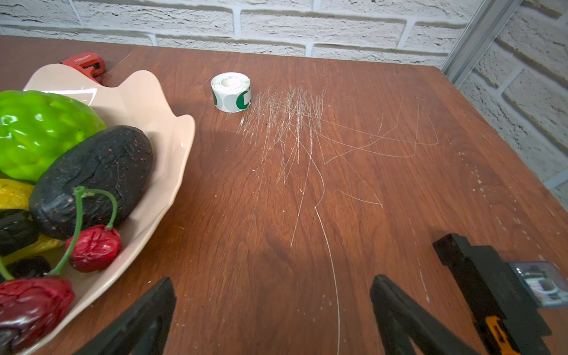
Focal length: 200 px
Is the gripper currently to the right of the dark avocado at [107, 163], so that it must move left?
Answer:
Yes.
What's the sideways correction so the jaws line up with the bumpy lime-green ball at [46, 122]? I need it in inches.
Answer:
Left 6.7 in.
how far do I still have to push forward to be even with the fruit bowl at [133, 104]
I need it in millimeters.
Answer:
154 mm.
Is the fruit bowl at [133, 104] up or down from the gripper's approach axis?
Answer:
Up.
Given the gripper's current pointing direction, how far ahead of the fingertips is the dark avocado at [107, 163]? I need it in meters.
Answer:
0.071 m.
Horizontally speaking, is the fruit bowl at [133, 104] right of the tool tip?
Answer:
No.
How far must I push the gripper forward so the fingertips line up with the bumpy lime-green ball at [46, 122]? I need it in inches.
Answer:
3.5 in.
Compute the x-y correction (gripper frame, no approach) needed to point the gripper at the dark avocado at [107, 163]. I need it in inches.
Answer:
Left 4.6 in and up 1.1 in.
